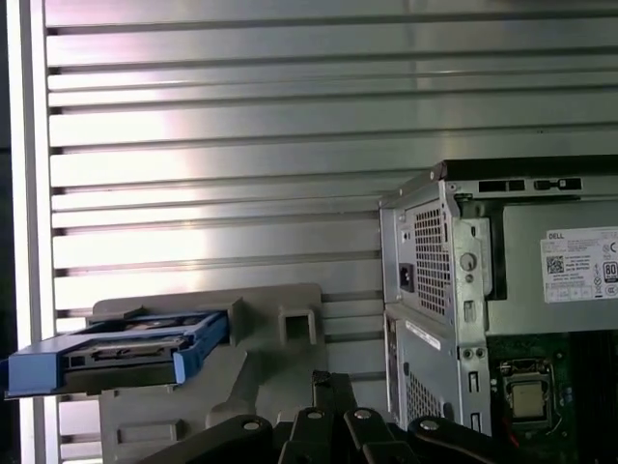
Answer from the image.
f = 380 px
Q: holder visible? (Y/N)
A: Y
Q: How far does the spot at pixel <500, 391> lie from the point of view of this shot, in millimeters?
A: 354 mm
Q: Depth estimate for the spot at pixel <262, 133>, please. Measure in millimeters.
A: 379 mm
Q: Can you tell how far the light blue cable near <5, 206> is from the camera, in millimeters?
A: This photo doesn't show any light blue cable.
